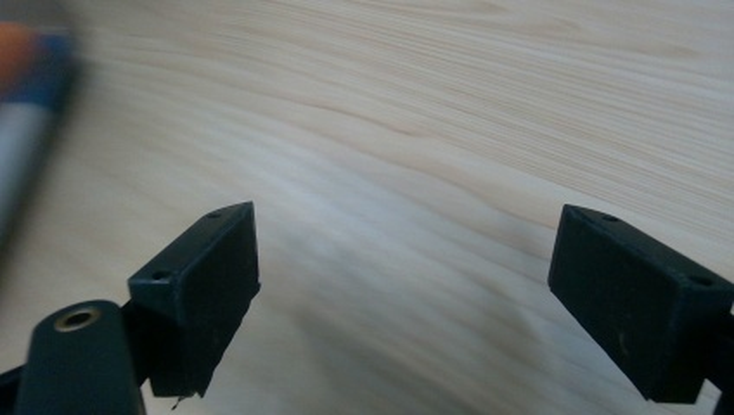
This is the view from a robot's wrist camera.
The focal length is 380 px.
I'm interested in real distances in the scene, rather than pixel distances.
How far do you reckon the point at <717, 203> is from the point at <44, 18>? About 33.1 centimeters
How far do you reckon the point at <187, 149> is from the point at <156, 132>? About 2.0 centimeters
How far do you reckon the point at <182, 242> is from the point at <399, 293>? About 6.7 centimeters
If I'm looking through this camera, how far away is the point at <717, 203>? About 12.6 centimeters
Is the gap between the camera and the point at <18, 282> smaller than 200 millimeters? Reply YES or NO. YES
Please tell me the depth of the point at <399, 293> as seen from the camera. About 11.7 centimeters
